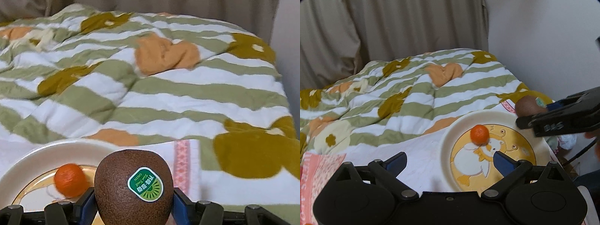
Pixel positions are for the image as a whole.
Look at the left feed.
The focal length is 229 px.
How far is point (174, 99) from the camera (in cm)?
61.6
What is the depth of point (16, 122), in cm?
60.0
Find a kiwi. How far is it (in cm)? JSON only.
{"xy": [134, 196], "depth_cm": 11.7}
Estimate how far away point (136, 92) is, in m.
0.65
